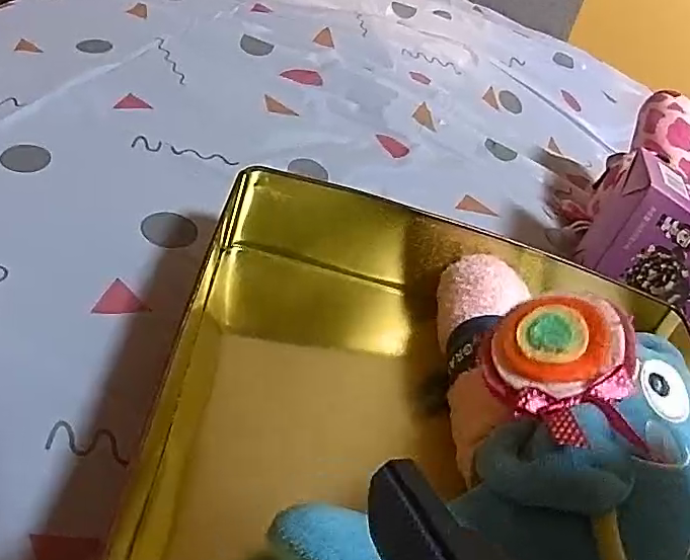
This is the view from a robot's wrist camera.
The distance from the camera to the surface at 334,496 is 23cm.
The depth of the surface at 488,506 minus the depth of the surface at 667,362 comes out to -3cm.
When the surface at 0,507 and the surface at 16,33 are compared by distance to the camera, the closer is the surface at 0,507.
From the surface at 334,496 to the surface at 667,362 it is 14cm.
